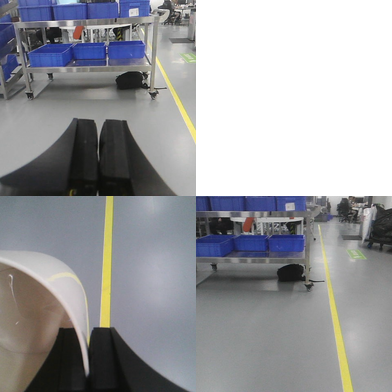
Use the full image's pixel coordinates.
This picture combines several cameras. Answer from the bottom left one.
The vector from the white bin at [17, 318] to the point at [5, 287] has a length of 3.3 centimetres.
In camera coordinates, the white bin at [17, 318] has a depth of 18.7 centimetres.
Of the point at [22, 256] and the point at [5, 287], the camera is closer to the point at [22, 256].
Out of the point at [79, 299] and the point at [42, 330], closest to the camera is the point at [79, 299].
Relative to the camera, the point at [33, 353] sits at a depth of 18.2 centimetres.
